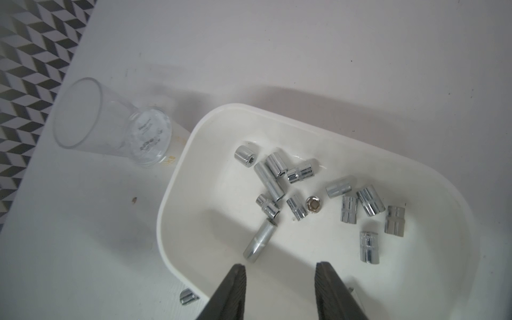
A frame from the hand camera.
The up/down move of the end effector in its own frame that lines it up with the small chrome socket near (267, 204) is 4.3 centimeters down.
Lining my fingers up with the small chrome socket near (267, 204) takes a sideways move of 0.2 centimeters to the left.
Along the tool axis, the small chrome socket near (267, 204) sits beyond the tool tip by 10.4 centimeters.
